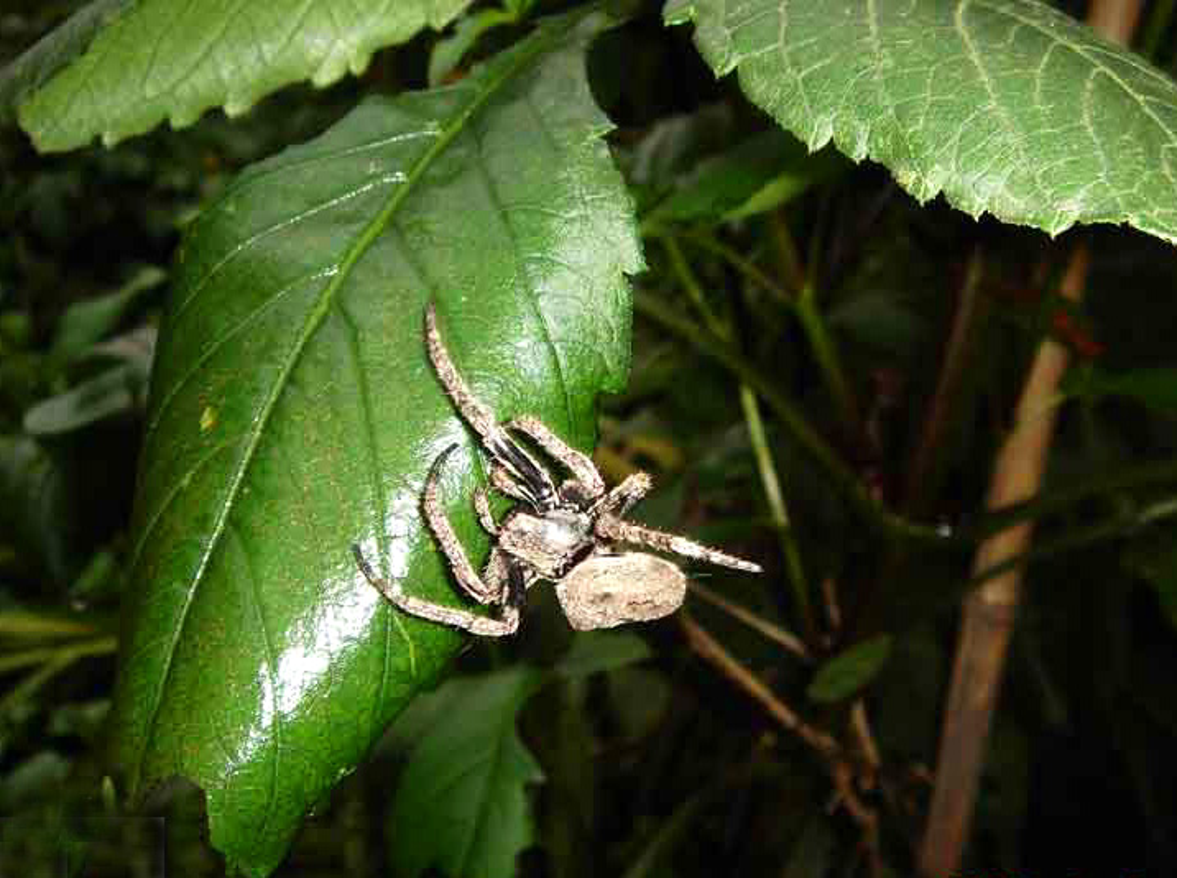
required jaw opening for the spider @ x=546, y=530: 2.5 centimetres.
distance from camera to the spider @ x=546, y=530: 14.8 centimetres.
